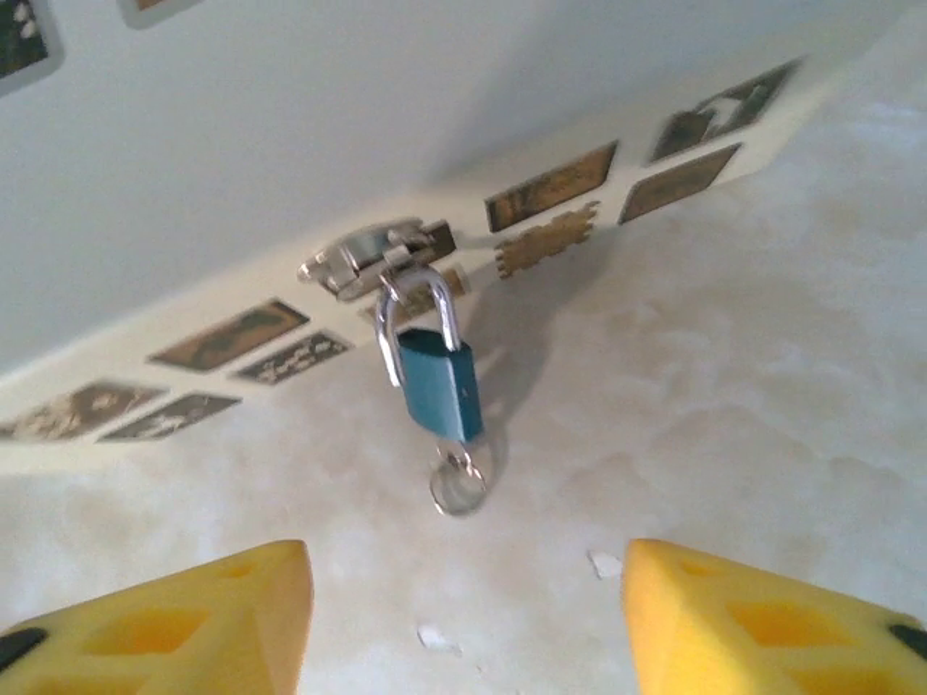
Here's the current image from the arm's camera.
Q1. How much more forward travel do the fingers need to be level with the silver key @ (459,485)? (Unit: cm)
A1. About 6.0 centimetres.

Q2. If the gripper moves 3 centimetres in the direction it points, is it still short of the small blue padlock @ (439,384), or not?
A2. Yes.

Q3. Before approaching the small blue padlock @ (439,384), how far must I move horizontally and vertically to be lined up? (Unit: cm)
A3. Left 0.6 centimetres, then up 0.6 centimetres.

